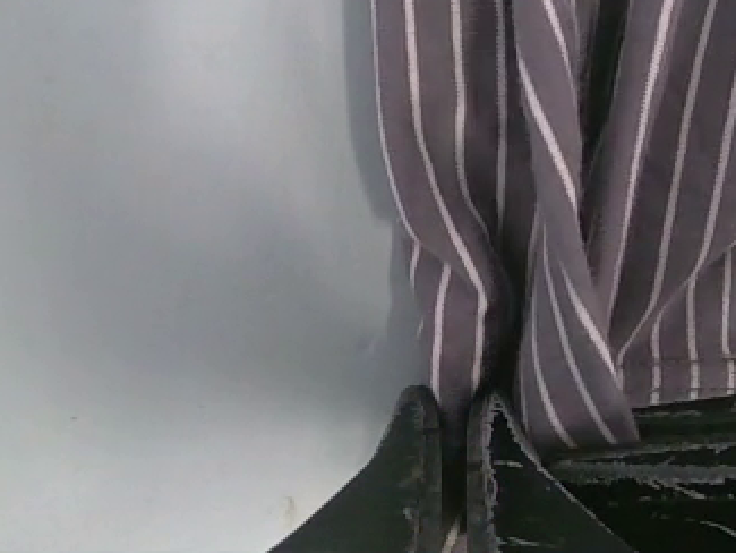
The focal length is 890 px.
the grey-purple underwear at pixel <610, 69> camera distance - 13.6 cm
the point at <26, 400> camera distance - 12.7 cm
sensor-to-point at <21, 506> distance - 13.0 cm
